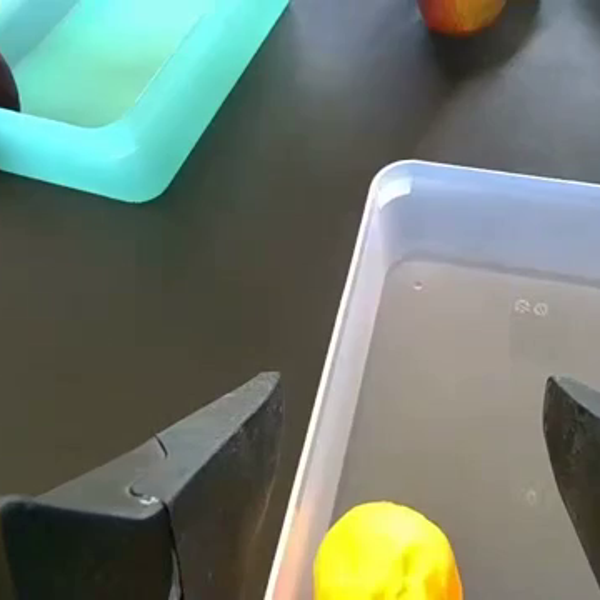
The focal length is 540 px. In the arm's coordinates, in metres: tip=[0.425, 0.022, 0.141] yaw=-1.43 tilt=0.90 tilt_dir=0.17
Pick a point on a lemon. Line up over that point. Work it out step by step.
Lemon: at (387, 552)
Going straight down, the gripper lands at: (391, 508)
Error right in the image ~ -0.002 m
Error up in the image ~ -0.017 m
Image right, in the arm's axes = (cos(yaw), sin(yaw)) = (cos(-1.43), sin(-1.43)) = (0.140, -0.990)
Image up, in the arm's axes = (-sin(yaw), cos(yaw)) = (0.990, 0.140)
Move = error right * image right + error up * image up = -0.002 * (0.140, -0.990) + (-0.017) * (0.990, 0.140) = (-0.017, 0.000) m
New position = tip + move = (0.425, 0.022) + (-0.017, 0.000) = (0.408, 0.022) m
Distance to move = sqrt((-0.017)**2 + 0.000**2) = 0.017 m
Lined up before the move (within 0.02 m)? 0.017 < 0.02, so yes
